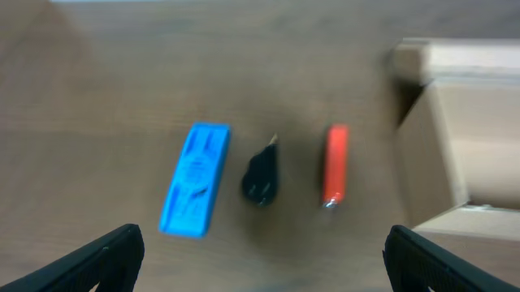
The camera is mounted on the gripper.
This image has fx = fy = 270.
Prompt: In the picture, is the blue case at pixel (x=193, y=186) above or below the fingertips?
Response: In the picture, the blue case at pixel (x=193, y=186) is above the fingertips.

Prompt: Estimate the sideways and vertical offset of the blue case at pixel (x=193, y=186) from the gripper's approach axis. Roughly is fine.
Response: Move 8 centimetres to the left and 11 centimetres down.

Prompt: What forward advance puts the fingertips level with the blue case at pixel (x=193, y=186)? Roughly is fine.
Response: 19 centimetres from the fingertips.

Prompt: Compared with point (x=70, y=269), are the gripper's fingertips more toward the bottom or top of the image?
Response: The gripper's fingertips are closer to the top edge than point (x=70, y=269).

